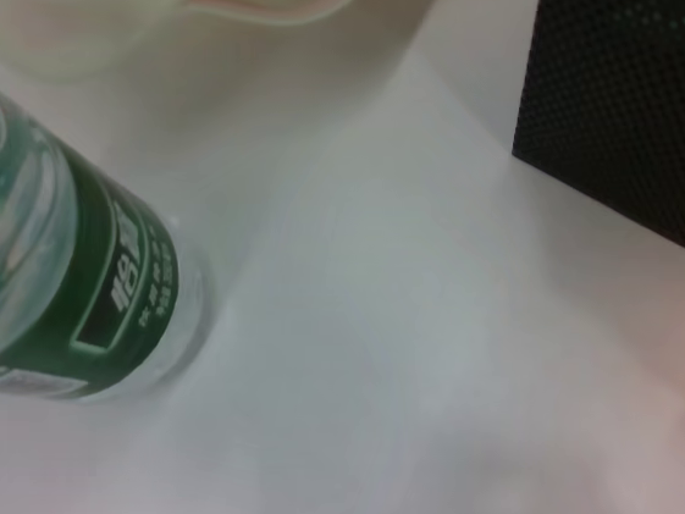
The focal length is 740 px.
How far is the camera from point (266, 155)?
23.0cm

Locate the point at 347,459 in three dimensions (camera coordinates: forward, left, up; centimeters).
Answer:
(20.2, -0.1, -5.6)

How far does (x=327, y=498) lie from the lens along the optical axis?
200 mm

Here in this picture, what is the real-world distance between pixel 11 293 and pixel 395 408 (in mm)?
107

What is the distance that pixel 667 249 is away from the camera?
0.203 m

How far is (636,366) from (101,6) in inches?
7.88

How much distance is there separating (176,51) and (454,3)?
0.091 metres

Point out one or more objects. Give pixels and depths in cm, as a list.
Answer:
- pen holder (637, 108): 15.6 cm

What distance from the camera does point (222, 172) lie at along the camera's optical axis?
231mm

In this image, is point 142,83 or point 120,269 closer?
point 120,269

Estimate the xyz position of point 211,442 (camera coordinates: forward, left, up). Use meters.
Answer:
(0.209, 0.037, -0.052)

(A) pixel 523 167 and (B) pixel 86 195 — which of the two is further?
(A) pixel 523 167

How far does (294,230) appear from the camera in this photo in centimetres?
22.2

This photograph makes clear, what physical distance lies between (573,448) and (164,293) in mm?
113

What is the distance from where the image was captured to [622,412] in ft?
0.638

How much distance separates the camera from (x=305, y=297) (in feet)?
0.709

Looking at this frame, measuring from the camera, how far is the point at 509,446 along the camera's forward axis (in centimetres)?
19.7
